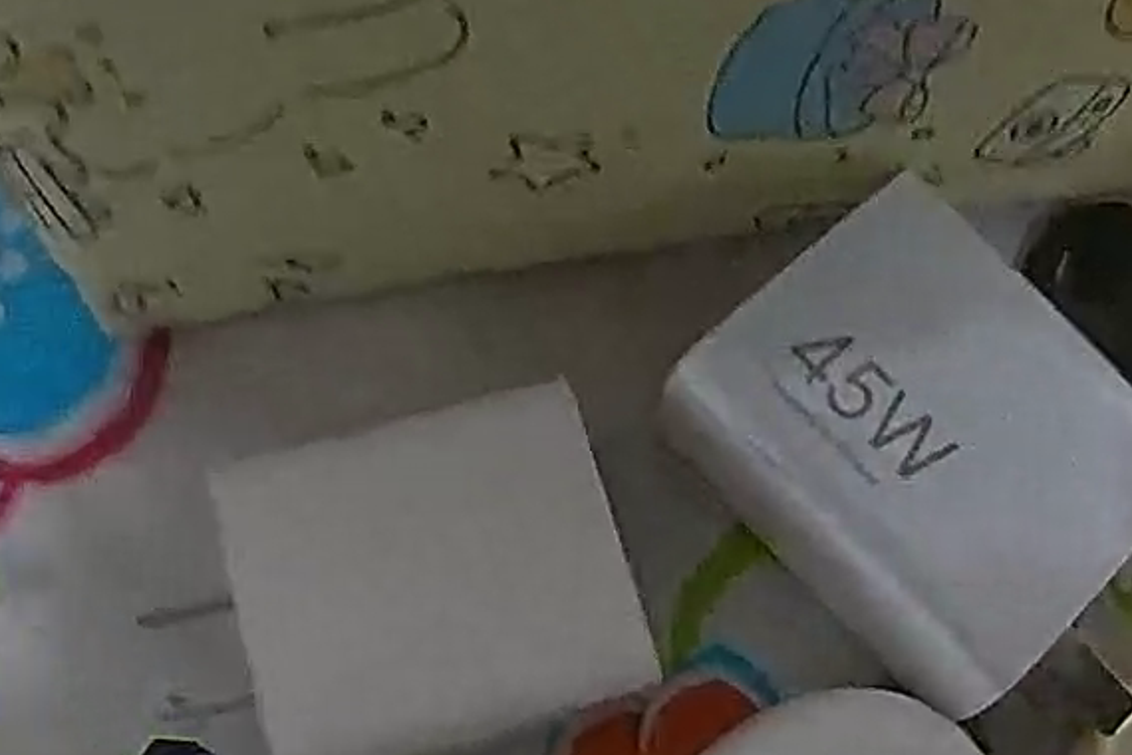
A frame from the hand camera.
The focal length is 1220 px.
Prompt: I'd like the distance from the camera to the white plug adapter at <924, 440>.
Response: It's about 144 millimeters away.

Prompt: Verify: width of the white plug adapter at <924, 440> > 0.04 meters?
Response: yes

